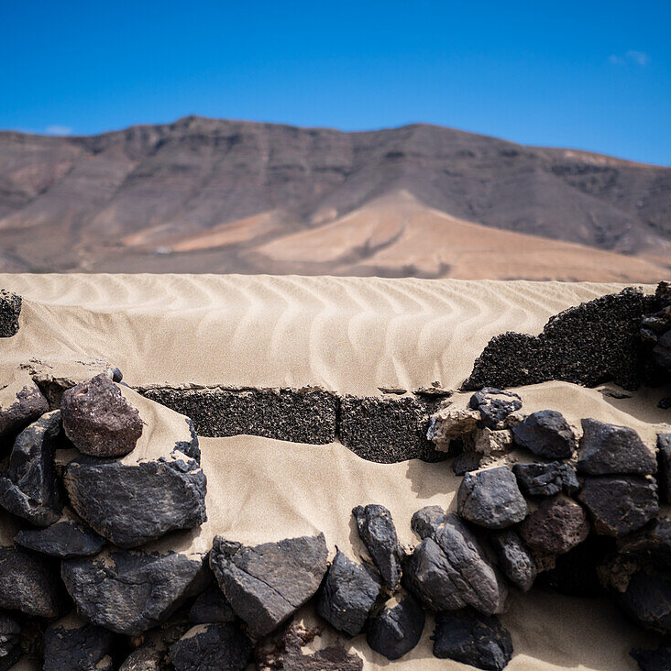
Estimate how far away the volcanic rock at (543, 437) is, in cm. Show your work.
Edge pixels: (513, 435), (574, 435)
Real size ≈ 34.2 cm
Size in pixels = 574 − 513 = 61 px
Focal length ≈ 560 px
Depth = focal length × real size ÷ size in pixels = 560 × 34.2 ÷ 61 = 314.0 cm
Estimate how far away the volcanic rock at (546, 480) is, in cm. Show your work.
Edge pixels: (516, 479), (576, 477)
Real size ≈ 32.8 cm
Size in pixels = √((576 − 516)² + (479 − 477)²) = 60 px
Depth = focal length × real size ÷ size in pixels = 560 × 32.8 ÷ 60 = 306.1 cm
